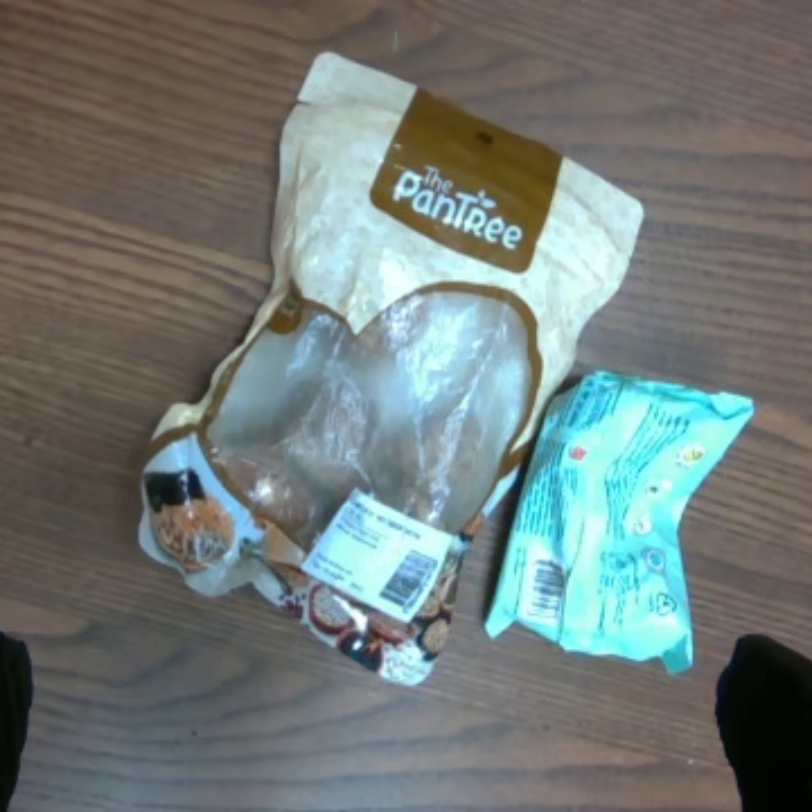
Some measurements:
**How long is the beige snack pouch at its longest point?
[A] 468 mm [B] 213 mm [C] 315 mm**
B

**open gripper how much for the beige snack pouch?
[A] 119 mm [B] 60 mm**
A

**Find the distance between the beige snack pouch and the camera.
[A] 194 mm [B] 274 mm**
B

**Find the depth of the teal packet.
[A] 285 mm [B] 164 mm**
A

